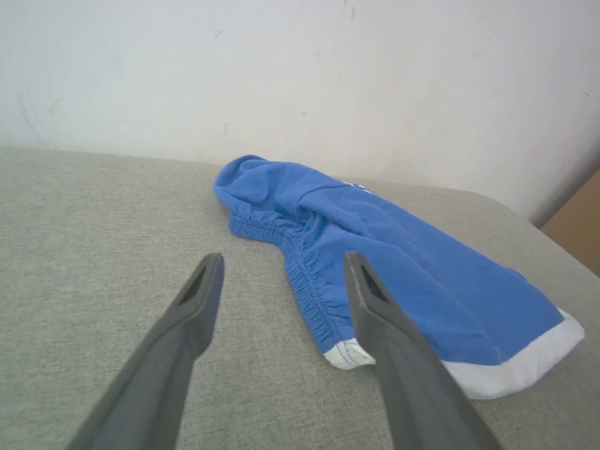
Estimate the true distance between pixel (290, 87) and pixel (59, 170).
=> 33 cm
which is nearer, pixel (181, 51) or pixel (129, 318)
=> Pixel (129, 318)
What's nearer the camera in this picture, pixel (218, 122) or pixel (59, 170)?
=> Pixel (59, 170)
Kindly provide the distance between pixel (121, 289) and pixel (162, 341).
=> 14 cm
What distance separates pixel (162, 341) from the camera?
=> 7 cm
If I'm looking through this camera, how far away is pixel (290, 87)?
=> 47 cm
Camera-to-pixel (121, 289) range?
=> 19 cm
